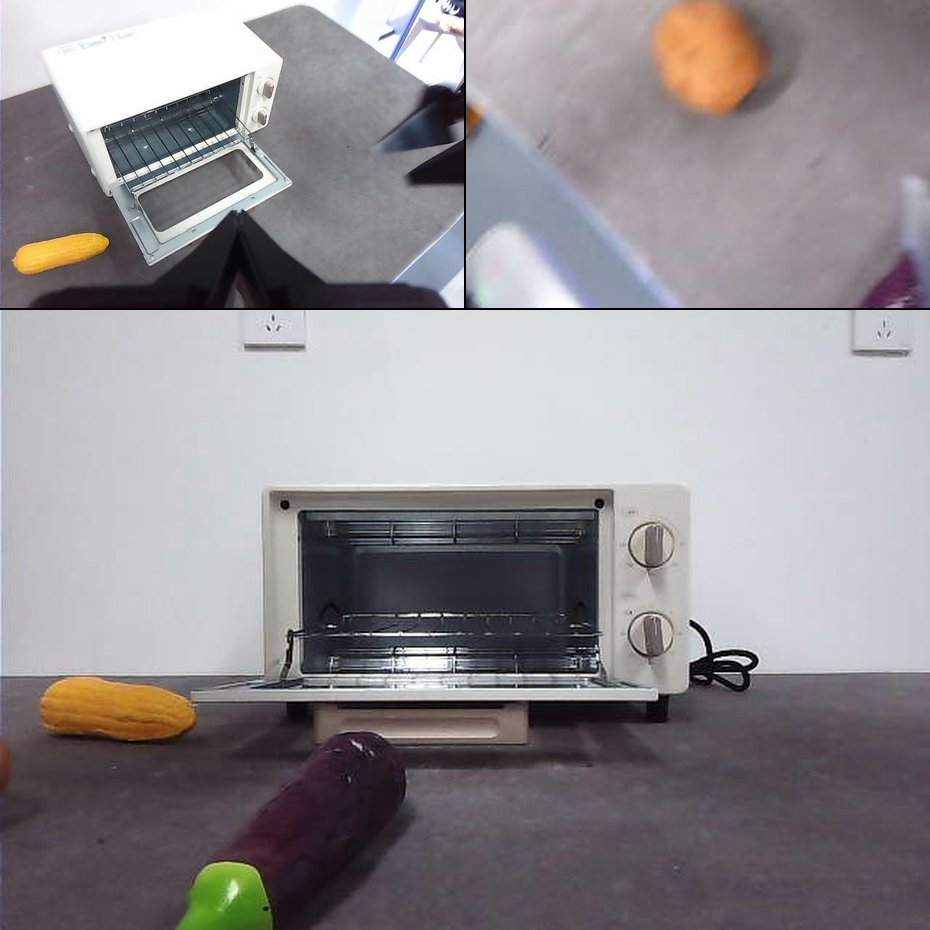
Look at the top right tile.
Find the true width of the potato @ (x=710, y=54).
8.0 cm

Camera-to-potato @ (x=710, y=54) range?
51.3 cm

